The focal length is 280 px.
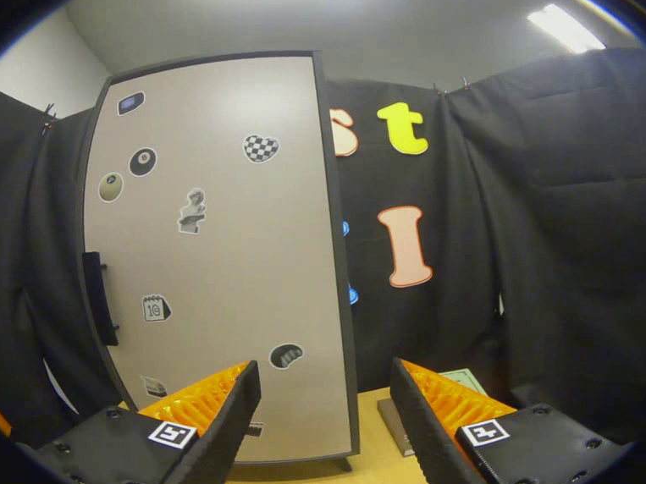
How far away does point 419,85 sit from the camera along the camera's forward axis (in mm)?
1087

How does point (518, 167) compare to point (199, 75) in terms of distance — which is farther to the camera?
point (518, 167)

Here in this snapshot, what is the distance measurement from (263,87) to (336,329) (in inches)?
15.97

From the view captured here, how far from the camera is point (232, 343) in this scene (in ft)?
1.046

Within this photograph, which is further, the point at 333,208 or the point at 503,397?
the point at 503,397

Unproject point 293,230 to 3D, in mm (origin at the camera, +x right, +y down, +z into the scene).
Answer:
(-37, -16, 337)

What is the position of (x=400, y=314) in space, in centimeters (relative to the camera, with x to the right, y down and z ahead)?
(31.2, 33.1, 102.3)

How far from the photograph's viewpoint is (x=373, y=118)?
110.1 centimetres

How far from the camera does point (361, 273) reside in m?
1.029

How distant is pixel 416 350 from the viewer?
1.015 m

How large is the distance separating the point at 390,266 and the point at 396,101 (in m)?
0.890

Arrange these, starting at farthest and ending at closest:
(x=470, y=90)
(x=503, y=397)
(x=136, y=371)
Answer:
1. (x=470, y=90)
2. (x=503, y=397)
3. (x=136, y=371)

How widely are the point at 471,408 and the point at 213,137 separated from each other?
0.394 meters

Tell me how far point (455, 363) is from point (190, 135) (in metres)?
1.087

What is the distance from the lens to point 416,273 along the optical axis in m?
1.016

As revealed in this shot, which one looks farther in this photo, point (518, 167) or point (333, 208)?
point (518, 167)

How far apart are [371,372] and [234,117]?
1.128 m

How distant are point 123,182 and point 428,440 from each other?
1.397 feet

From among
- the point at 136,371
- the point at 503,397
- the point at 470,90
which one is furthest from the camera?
the point at 470,90

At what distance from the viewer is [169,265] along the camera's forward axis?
30.5cm

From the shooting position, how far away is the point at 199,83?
0.310 meters

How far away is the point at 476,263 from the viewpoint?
0.815 metres

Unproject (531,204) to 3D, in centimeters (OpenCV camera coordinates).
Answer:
(63.4, -13.8, 63.9)
